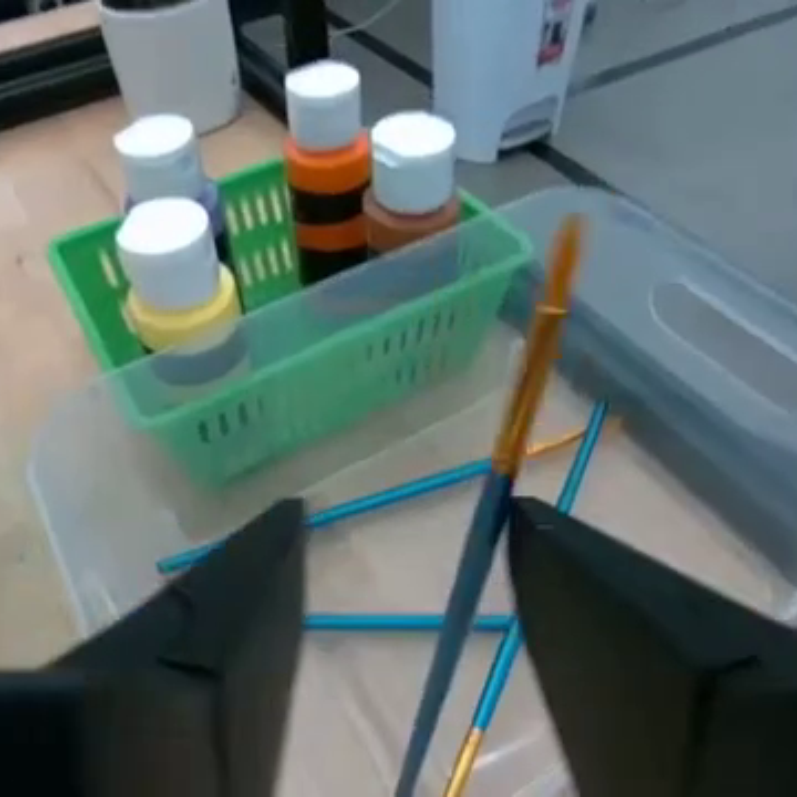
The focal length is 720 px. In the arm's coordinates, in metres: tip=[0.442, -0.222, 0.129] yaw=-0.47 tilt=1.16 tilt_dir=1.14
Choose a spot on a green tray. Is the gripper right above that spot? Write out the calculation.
Green tray: at (339, 364)
Where the gripper would land: (412, 783)
Error right in the image ~ -0.015 m
Error up in the image ~ 0.110 m
Image right, in the arm's axes = (cos(yaw), sin(yaw)) = (cos(-0.47), sin(-0.47)) = (0.892, -0.453)
Image up, in the arm's axes = (-sin(yaw), cos(yaw)) = (0.453, 0.892)
Move = error right * image right + error up * image up = -0.015 * (0.892, -0.453) + 0.110 * (0.453, 0.892) = (0.036, 0.105) m
New position = tip + move = (0.442, -0.222) + (0.036, 0.105) = (0.478, -0.117) m
Distance to move = sqrt(0.036**2 + 0.105**2) = 0.111 m
Lined up (within 0.02 m)? 0.111 >= 0.02, so no
